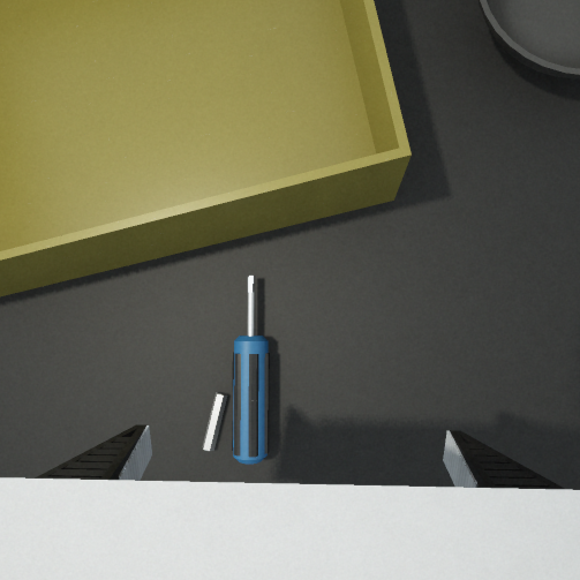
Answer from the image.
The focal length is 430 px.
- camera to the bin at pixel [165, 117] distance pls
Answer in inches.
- 11.1 in.
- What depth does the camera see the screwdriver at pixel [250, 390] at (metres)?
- 0.243 m.
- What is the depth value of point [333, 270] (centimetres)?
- 26.3 cm.
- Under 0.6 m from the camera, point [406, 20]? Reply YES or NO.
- YES.
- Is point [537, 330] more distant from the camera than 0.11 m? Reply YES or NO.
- YES.
